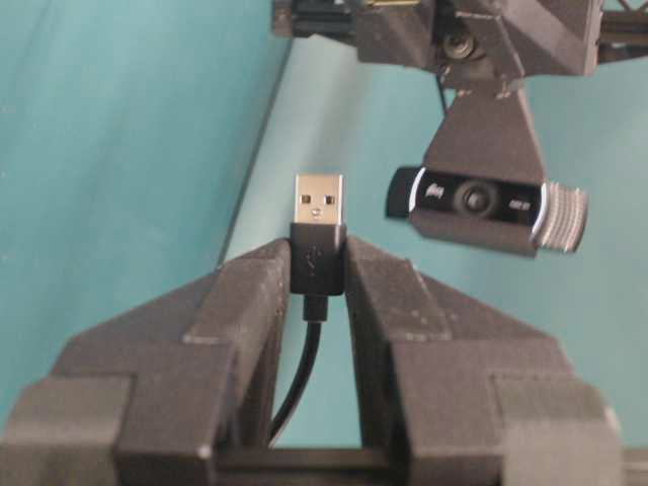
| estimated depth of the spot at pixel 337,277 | 14 centimeters |
